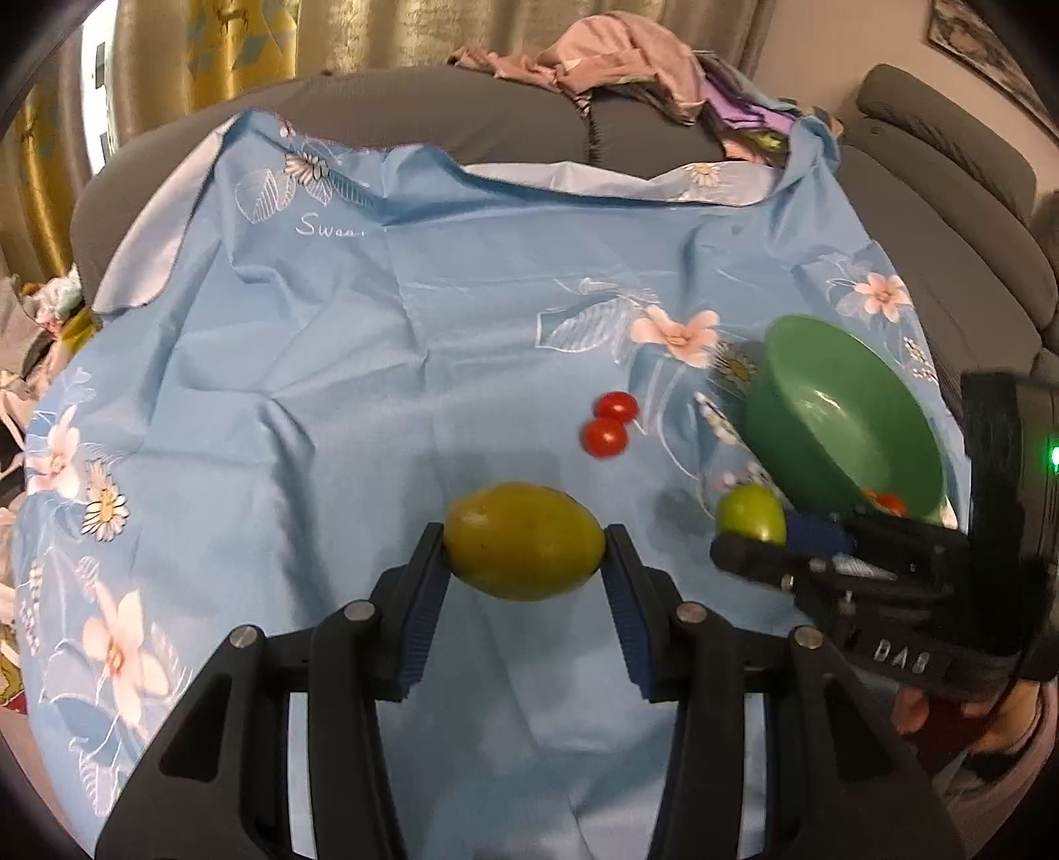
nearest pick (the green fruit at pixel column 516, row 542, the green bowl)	green fruit
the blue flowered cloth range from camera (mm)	263
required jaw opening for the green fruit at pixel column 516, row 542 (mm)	43
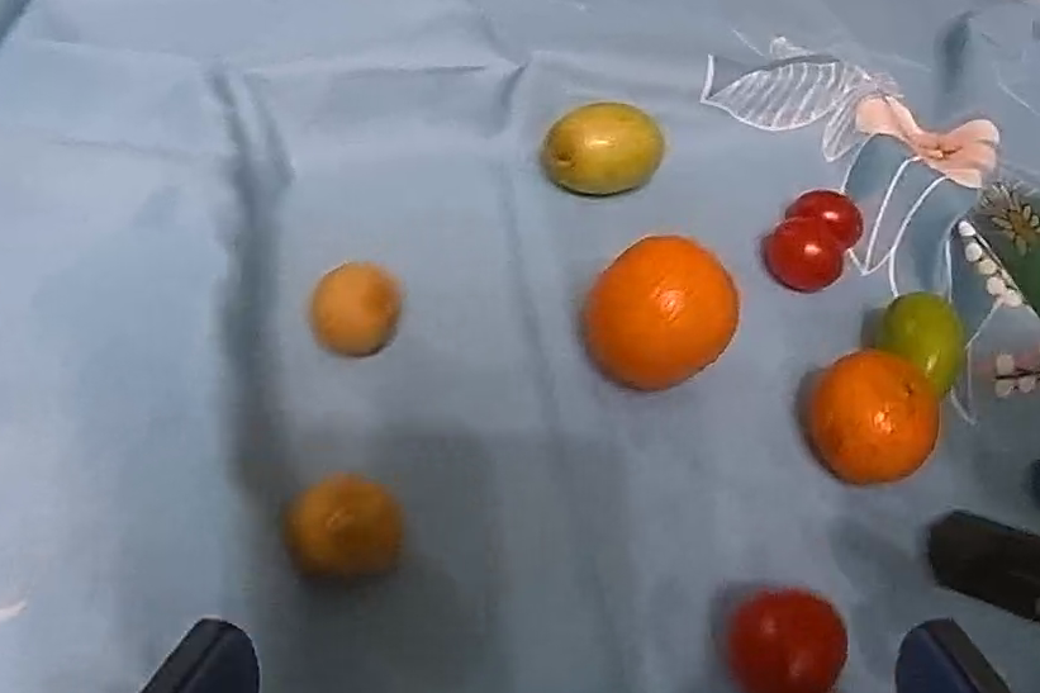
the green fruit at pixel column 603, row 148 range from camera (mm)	269
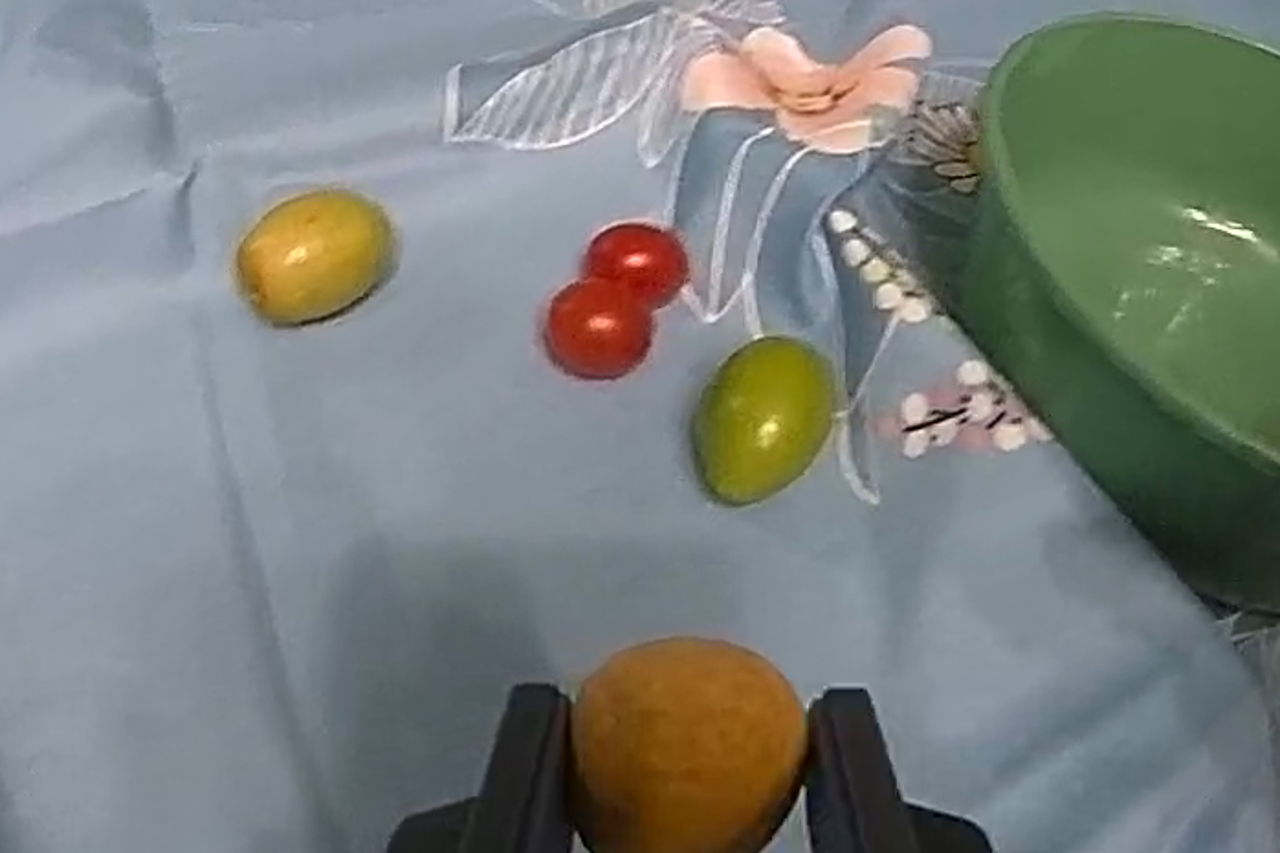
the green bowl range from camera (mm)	375
